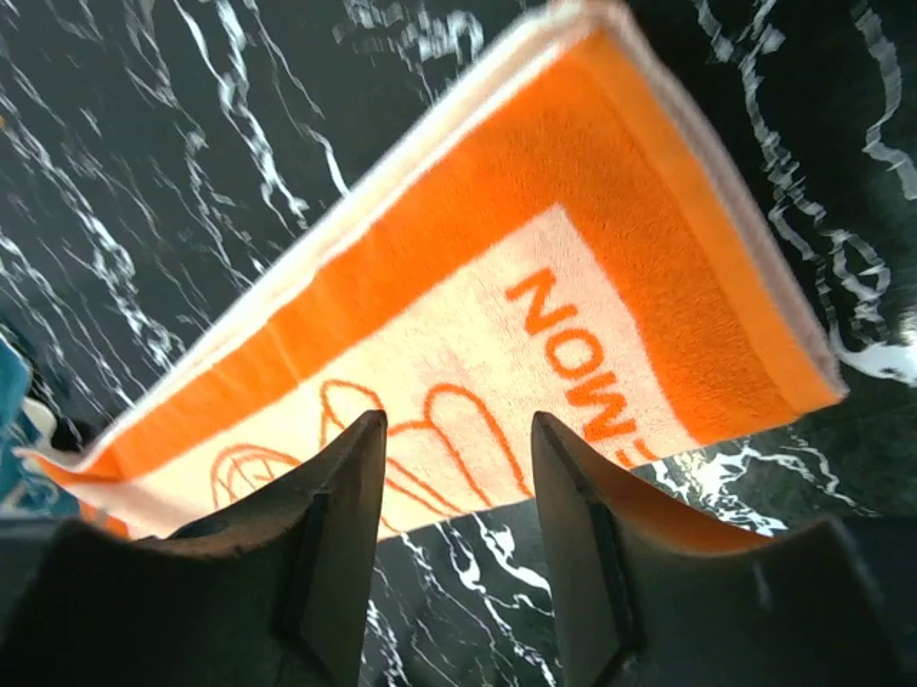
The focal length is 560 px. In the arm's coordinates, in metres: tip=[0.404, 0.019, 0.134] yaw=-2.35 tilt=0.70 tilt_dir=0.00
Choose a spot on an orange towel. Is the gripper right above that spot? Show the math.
Orange towel: pixel (559, 249)
Going straight down, the gripper lands at: (592, 308)
Offset right in the image ≈ -0.015 m
Offset up in the image ≈ 0.023 m
Image right, in the arm's axes = (cos(yaw), sin(yaw)) = (cos(-2.35), sin(-2.35)) = (-0.703, -0.711)
Image up, in the arm's axes = (-sin(yaw), cos(yaw)) = (0.711, -0.703)
Move = offset right × image right + offset up × image up = -0.015 × (-0.703, -0.711) + 0.023 × (0.711, -0.703) = (0.027, -0.006) m
Goal = tip + move = (0.404, 0.019) + (0.027, -0.006) = (0.431, 0.013) m
Length of the move = √(0.027² + (-0.006)²) = 0.028 m
Lined up (within 0.02 m)? 0.028 ≥ 0.02, so no
